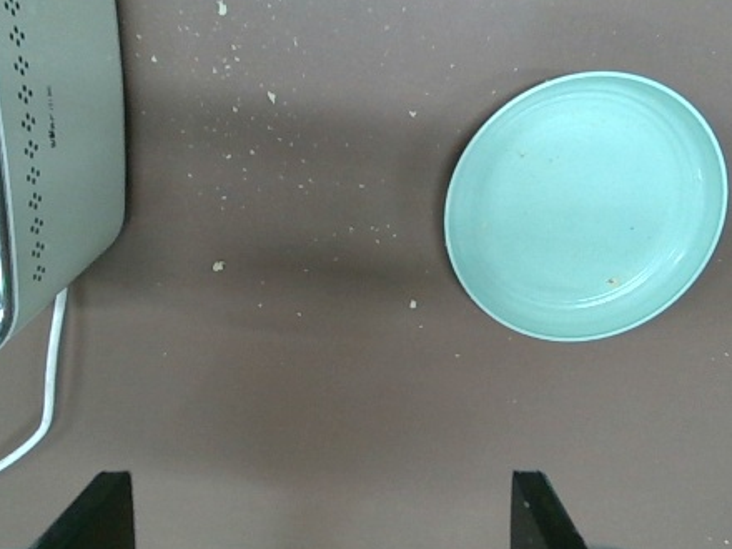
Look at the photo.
<question>the pale green plate at (588, 207) less than 83 cm from the end effector fingertips</question>
<answer>yes</answer>
<question>What's the forward offset of the toaster at (27, 135) from the fingertips along the tool axis?</question>
<answer>15.0 cm</answer>
<question>Work out how much the end effector should move sideways and vertically to point at the toaster at (27, 135).</question>
<answer>15.1 cm left and 10.0 cm up</answer>
